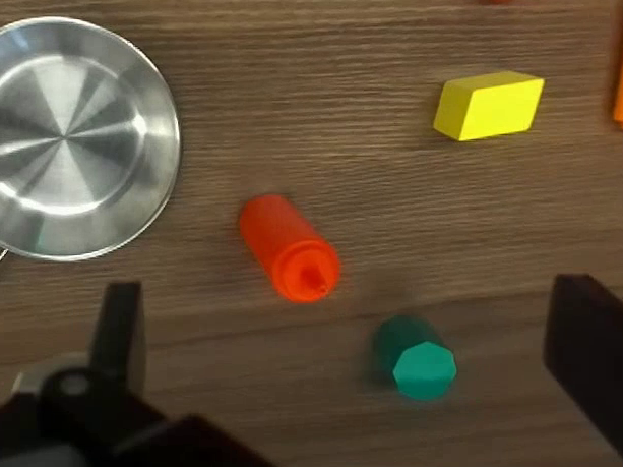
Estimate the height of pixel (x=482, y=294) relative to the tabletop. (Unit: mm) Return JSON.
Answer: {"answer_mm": 0}
